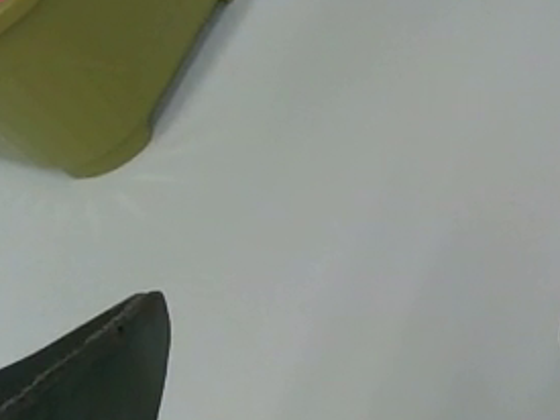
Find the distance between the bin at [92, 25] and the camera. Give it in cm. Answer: ~50.5 centimeters
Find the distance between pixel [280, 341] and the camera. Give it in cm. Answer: ~47.0 centimeters
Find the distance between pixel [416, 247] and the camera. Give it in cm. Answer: ~47.1 centimeters
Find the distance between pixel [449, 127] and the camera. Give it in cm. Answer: ~50.7 centimeters
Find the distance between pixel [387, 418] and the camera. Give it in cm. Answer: ~42.3 centimeters
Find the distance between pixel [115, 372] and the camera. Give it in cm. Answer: ~12.8 centimeters
